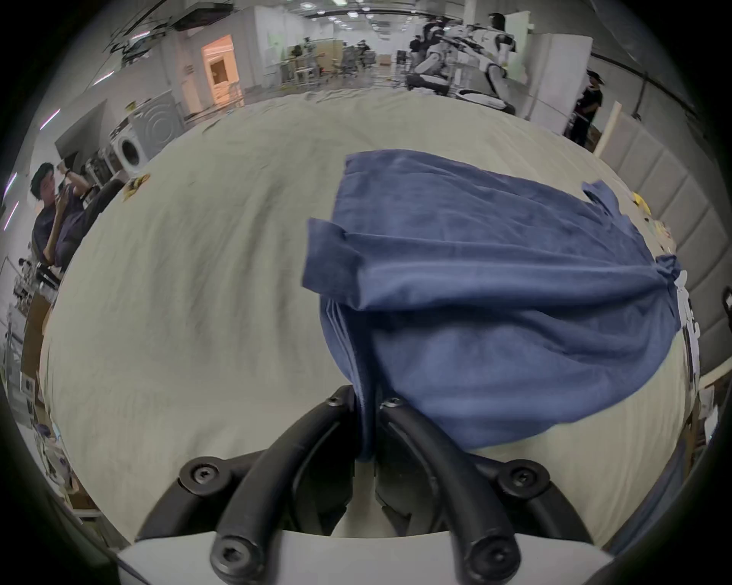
<question>If you measured from the camera, would the surface at <380, 465> or the surface at <227, 213> be closer?</question>
<answer>The surface at <380, 465></answer>
<question>If you measured from the camera, would the surface at <407, 135> or the surface at <349, 197> be closer?</question>
<answer>The surface at <349, 197></answer>
<question>If you measured from the camera, would the surface at <464, 319> or the surface at <472, 154> be closer?</question>
<answer>The surface at <464, 319></answer>
<question>How far from the surface at <349, 197> is the surface at <380, 465>?</question>
<answer>Approx. 0.197 meters</answer>
<question>camera to the surface at <391, 280> distance pls</question>
<answer>Approx. 0.131 meters</answer>
<question>Quick check: how far is the surface at <407, 135> from the surface at <227, 213>?</question>
<answer>Approx. 0.296 meters</answer>
